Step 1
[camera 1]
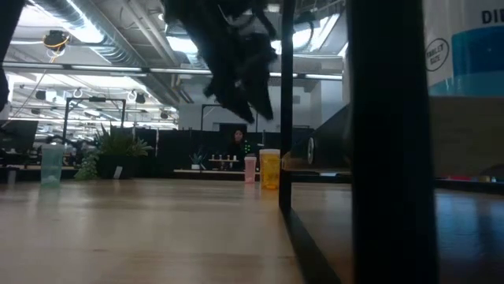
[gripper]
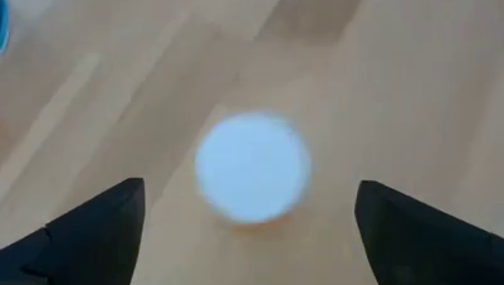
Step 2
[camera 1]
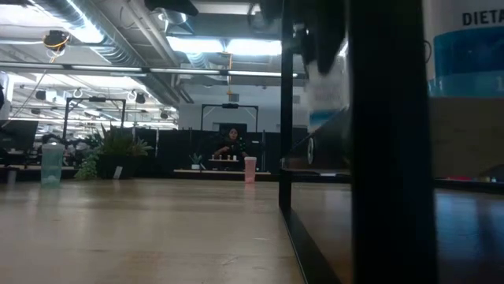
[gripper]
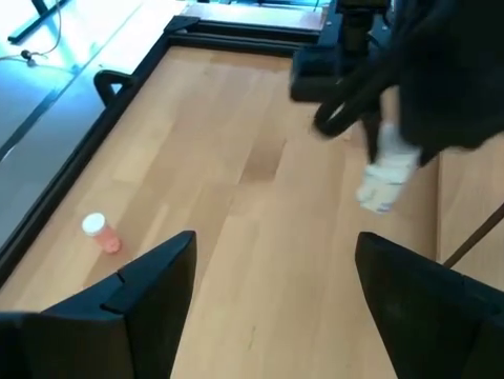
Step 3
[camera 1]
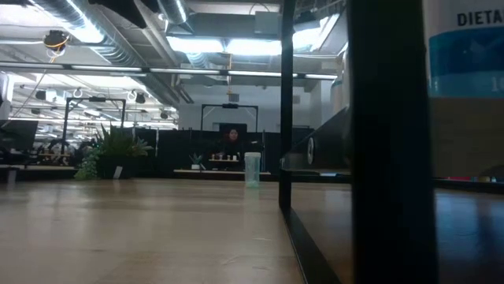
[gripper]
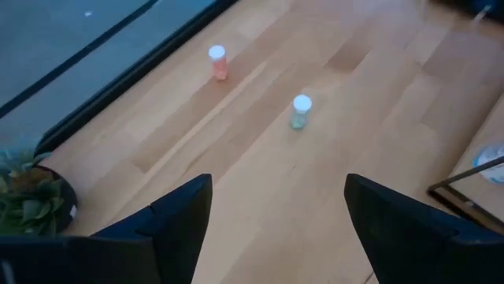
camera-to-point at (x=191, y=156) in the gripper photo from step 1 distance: 234 mm
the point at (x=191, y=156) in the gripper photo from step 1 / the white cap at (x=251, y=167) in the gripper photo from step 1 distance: 78 mm
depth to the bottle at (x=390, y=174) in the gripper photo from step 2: 301 mm
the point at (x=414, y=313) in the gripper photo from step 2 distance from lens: 76 mm
